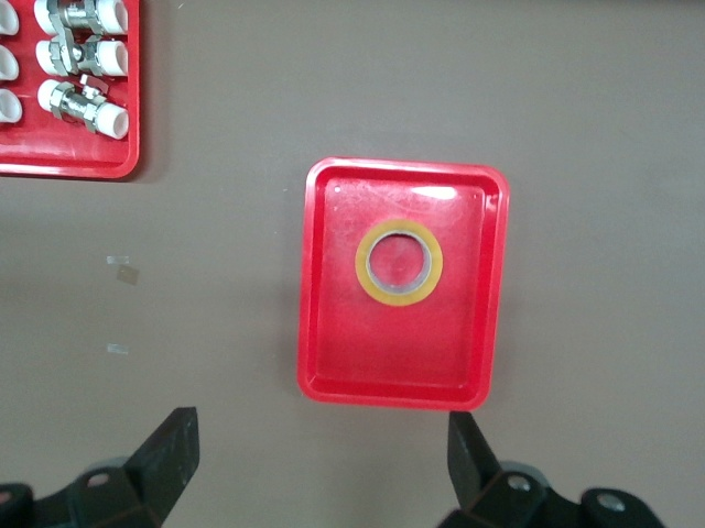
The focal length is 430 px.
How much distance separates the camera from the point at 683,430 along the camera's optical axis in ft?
1.98

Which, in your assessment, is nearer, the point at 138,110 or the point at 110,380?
the point at 138,110

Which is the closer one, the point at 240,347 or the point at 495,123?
the point at 495,123

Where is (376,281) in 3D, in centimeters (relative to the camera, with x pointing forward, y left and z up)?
(56.0, -2.7, -2.0)

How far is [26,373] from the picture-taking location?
0.62 metres

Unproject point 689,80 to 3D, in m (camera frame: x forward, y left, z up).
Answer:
(0.550, -0.434, 0.241)

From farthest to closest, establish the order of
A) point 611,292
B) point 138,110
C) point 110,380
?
point 110,380, point 611,292, point 138,110

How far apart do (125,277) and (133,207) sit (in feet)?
0.33

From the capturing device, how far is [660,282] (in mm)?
581

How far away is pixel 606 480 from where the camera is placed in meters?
0.62

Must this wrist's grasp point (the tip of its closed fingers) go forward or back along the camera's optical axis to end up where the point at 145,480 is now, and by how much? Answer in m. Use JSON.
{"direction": "back", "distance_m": 0.049}

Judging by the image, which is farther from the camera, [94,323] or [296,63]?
[94,323]

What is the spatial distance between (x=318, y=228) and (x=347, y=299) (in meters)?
0.11

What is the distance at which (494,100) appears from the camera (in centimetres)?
56.1

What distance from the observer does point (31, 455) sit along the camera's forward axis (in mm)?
640

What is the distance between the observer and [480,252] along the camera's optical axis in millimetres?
584

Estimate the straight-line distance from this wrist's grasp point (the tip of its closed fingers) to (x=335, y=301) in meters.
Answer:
0.44

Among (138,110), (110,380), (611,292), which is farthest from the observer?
(110,380)

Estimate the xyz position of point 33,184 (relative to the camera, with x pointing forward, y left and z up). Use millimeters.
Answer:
(591, 451, 114)

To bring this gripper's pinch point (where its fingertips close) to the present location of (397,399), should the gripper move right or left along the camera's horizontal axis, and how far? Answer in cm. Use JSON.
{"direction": "right", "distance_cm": 6.8}

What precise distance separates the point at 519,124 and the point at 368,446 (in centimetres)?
49.7

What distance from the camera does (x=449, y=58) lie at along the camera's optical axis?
0.56 m

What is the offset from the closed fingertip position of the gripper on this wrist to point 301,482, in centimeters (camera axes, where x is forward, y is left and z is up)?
(46.9, 7.0, -26.4)

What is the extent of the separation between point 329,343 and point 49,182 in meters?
0.45

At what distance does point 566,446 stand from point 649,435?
0.386ft

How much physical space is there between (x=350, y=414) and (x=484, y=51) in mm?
531

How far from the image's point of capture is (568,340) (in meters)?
0.59
